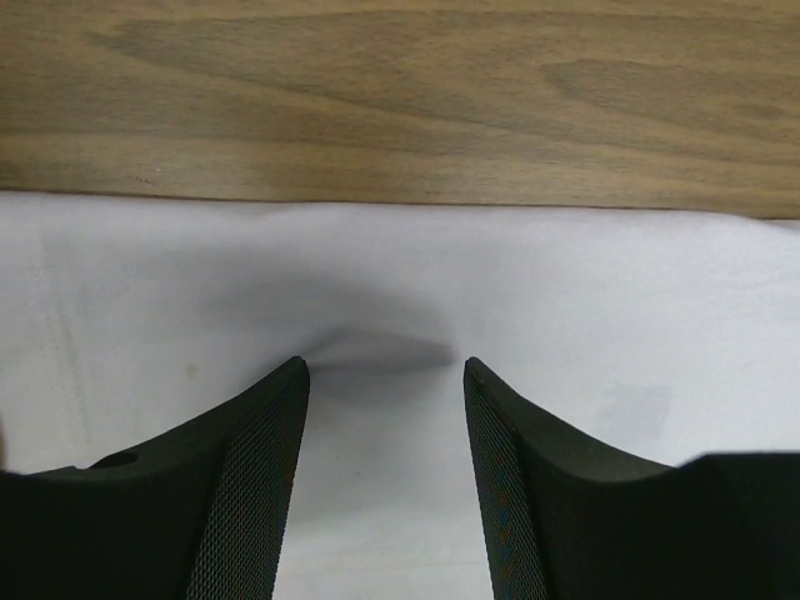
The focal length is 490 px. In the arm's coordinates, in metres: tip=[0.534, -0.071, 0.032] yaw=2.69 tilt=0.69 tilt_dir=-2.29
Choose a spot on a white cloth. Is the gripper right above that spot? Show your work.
White cloth: at (648, 325)
Going straight down, the gripper lands at: (377, 357)
Error right in the picture ≈ 0.097 m
Error up in the picture ≈ 0.006 m
Picture right, in the arm's axes = (cos(yaw), sin(yaw)) = (cos(2.69), sin(2.69)) = (-0.900, 0.436)
Picture up, in the arm's axes = (-sin(yaw), cos(yaw)) = (-0.436, -0.900)
Move = error right × picture right + error up × picture up = 0.097 × (-0.900, 0.436) + 0.006 × (-0.436, -0.900) = (-0.090, 0.037) m
Goal = tip + move = (0.534, -0.071) + (-0.090, 0.037) = (0.444, -0.034) m
Length of the move = √((-0.090)² + 0.037²) = 0.097 m
Lined up (within 0.02 m)? 0.097 ≥ 0.02, so no
